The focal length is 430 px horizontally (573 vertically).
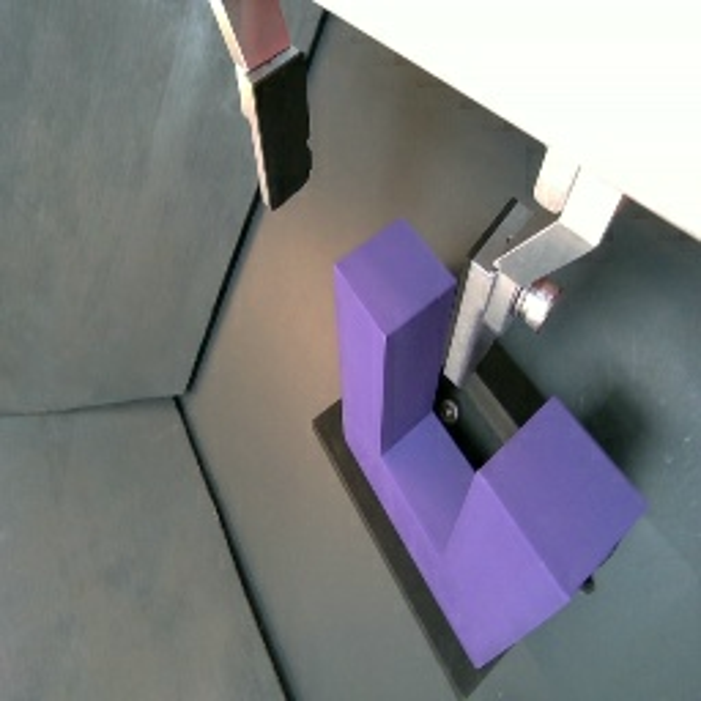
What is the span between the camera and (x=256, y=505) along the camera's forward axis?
327 millimetres

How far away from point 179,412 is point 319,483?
18.8 cm

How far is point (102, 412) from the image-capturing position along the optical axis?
0.405 m

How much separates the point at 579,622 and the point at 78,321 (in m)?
0.399

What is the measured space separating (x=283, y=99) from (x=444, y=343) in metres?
0.085

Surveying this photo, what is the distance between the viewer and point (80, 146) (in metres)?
0.319

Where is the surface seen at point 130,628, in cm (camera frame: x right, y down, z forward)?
(-16.1, 15.9, 32.1)

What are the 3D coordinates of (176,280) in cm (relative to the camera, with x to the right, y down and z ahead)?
(-13.5, -4.2, 34.7)

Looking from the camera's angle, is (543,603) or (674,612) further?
(674,612)

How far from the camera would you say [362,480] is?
217mm

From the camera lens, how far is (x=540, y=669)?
0.189m

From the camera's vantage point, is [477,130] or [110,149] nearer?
[477,130]

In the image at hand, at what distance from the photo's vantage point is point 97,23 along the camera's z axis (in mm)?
288

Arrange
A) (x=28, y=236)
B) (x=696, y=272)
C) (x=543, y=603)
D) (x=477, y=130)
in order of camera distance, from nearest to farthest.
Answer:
(x=543, y=603), (x=696, y=272), (x=477, y=130), (x=28, y=236)

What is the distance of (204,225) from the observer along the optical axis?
0.329 m

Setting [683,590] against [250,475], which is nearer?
[683,590]

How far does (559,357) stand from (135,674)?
0.325 metres

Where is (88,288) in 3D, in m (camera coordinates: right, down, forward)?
(-0.215, -0.039, 0.359)

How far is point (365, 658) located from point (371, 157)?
226 mm

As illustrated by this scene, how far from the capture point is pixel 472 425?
20.5cm

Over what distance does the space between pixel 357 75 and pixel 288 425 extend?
178 mm

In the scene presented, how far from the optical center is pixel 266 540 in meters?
0.318

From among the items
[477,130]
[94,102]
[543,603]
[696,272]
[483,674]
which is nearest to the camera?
[543,603]
